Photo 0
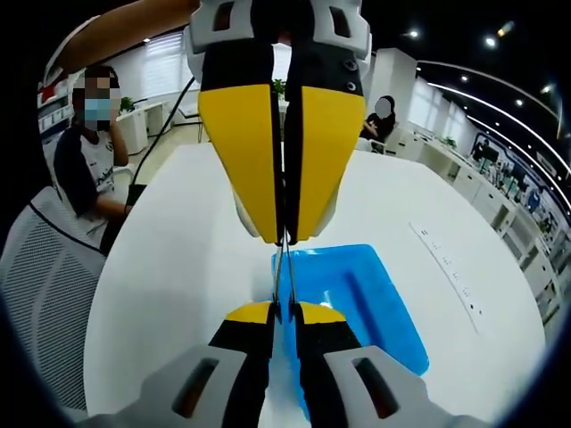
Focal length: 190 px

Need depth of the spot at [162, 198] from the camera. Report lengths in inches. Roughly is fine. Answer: 12 inches
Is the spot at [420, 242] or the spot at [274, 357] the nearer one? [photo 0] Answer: the spot at [274, 357]
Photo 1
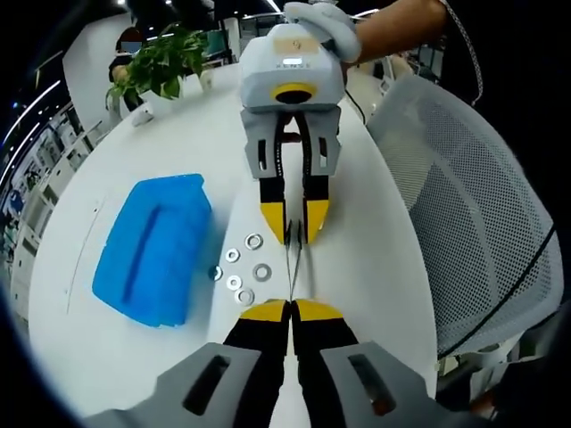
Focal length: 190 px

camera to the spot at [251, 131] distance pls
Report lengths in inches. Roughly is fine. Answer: 6 inches
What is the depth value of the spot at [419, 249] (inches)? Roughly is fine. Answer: 7 inches
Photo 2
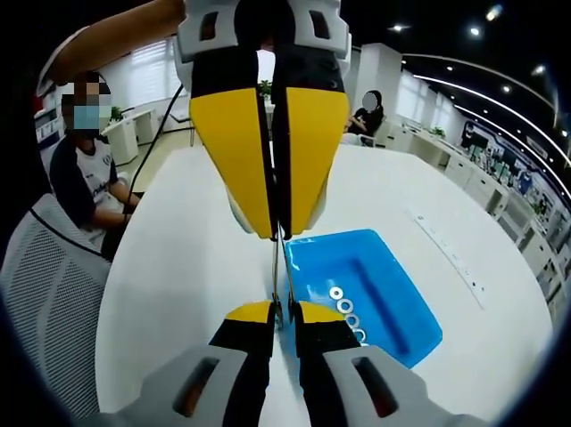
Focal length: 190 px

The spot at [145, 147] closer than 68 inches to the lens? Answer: no
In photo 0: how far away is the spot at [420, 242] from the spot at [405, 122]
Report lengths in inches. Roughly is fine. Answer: 182 inches
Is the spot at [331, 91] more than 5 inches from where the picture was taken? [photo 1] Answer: no
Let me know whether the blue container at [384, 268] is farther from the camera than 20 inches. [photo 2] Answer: no
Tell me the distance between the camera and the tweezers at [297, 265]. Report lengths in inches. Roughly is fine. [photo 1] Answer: 7 inches
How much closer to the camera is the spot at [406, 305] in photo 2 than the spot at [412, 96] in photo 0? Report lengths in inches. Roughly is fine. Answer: 113 inches
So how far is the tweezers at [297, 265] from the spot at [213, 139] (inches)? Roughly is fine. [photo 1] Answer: 12 inches
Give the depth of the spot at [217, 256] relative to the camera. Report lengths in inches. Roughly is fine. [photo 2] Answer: 9 inches
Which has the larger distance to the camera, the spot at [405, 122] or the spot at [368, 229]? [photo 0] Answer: the spot at [405, 122]
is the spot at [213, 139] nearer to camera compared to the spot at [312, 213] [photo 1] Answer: no
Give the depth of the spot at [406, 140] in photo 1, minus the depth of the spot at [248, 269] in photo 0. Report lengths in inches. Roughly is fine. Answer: 2 inches
